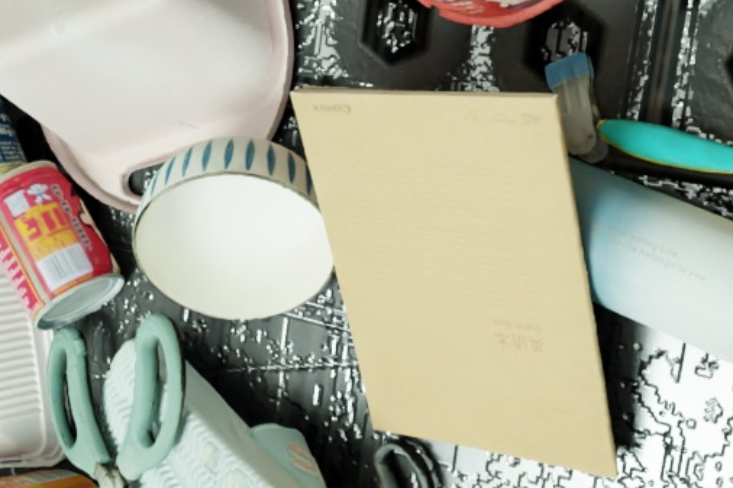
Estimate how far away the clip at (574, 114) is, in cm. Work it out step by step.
Edges: (568, 56), (589, 163)
Physical span ~ 5.7 cm
Span in the image = sqrt((589 - 568)**2 + (163 - 56)**2) = 109 px
Focal length ~ 1330 px
Distance = focal length * physical span / span in the image = 1330 * 5.7 / 109 = 69.6 cm
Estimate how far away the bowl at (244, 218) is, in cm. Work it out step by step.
Edges: (131, 239), (329, 240)
Physical span ~ 11.4 cm
Span in the image = sqrt((329 - 131)**2 + (240 - 239)**2) = 198 px
Distance = focal length * physical span / span in the image = 1330 * 11.4 / 198 = 76.6 cm
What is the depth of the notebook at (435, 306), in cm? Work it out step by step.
Edges: (297, 89), (613, 476)
Physical span ~ 25.6 cm
Span in the image = sqrt((613 - 297)**2 + (476 - 89)**2) = 500 px
Distance = focal length * physical span / span in the image = 1330 * 25.6 / 500 = 68.1 cm
